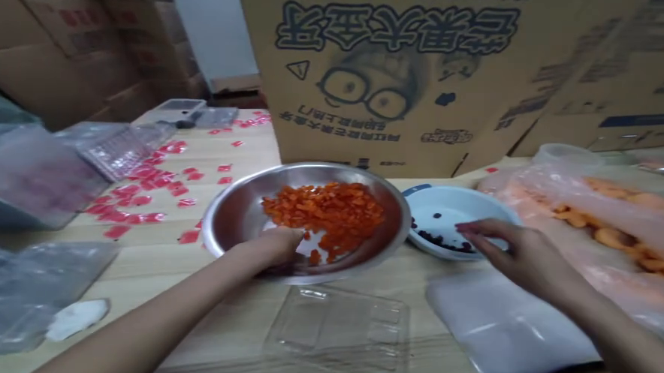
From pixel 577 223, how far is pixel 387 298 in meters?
0.510

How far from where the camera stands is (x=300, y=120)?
521mm

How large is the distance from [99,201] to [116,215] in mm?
105

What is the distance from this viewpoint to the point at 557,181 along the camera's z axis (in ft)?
1.480

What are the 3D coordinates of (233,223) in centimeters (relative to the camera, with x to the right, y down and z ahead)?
(-18.0, 9.2, 43.6)

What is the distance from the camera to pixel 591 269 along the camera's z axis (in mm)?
351

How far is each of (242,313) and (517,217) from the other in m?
0.552

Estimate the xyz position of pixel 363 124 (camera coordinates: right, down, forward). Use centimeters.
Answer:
(6.9, -17.6, 52.4)

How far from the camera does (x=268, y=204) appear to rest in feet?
1.790

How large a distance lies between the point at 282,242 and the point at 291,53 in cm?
39.9

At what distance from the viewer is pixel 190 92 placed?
1.770 meters

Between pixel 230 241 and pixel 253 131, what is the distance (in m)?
0.679

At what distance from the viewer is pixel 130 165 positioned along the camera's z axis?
715 mm

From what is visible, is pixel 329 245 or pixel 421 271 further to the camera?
pixel 329 245

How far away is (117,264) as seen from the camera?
1.489 feet

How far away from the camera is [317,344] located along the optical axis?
32.0cm

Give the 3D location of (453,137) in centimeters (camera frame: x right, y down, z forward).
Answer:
(28.4, -15.0, 55.0)

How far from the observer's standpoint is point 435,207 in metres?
0.548

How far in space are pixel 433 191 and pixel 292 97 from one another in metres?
0.408
